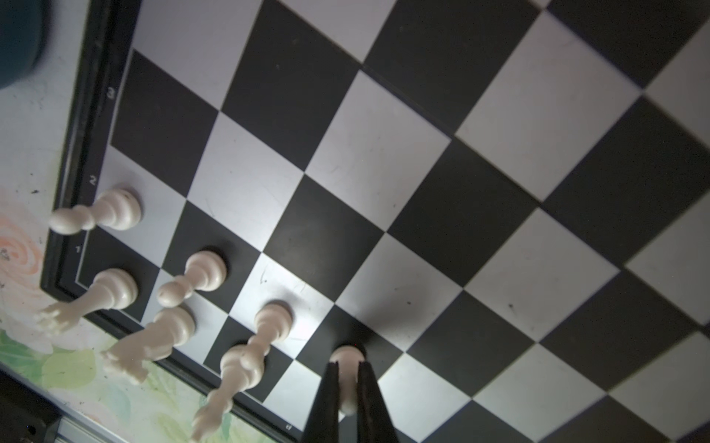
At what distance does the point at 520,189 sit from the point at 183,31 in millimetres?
120

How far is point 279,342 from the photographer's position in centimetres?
11.2

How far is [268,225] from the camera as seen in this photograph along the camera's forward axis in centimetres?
9.6

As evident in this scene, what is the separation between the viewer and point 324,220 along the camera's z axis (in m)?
0.09

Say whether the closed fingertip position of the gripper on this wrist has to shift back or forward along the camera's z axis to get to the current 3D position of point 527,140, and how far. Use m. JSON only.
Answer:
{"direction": "back", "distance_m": 0.018}

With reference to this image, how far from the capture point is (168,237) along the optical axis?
10.5 cm

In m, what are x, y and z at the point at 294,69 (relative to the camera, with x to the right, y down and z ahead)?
(-0.017, -0.050, 0.080)

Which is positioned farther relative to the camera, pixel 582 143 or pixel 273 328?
pixel 273 328

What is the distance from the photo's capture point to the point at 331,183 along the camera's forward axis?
0.09 m

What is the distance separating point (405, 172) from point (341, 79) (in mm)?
35

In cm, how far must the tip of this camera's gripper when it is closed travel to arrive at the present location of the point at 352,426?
4.6

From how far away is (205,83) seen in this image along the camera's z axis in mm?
85

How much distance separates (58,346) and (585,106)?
301mm

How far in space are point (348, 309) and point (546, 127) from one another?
0.09 meters

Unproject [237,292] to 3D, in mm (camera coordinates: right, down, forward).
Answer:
(-48, 24, 107)

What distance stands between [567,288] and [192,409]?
0.22 meters

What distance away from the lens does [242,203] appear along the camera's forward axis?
0.10 m

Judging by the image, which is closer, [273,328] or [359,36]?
[359,36]

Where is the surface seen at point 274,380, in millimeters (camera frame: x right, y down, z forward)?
(-35, 66, 119)

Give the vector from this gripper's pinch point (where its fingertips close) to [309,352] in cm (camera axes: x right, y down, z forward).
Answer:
(-1.6, -0.1, 1.7)

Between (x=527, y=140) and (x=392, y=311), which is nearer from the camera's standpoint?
(x=527, y=140)

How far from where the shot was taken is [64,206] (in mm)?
106

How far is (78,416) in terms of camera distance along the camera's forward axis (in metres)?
0.19

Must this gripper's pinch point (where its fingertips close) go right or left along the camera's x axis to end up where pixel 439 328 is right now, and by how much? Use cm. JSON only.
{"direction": "right", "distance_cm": 3.8}

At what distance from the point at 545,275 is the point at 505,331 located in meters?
0.02
